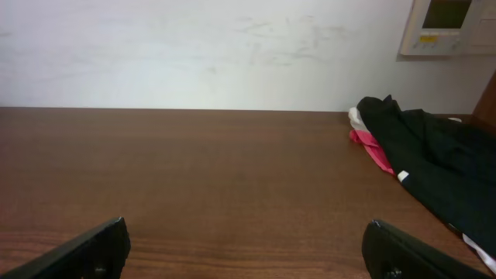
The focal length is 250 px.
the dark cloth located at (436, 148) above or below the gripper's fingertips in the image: Above.
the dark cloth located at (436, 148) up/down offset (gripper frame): 0.11 meters down.
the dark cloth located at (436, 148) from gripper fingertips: 0.44 meters.
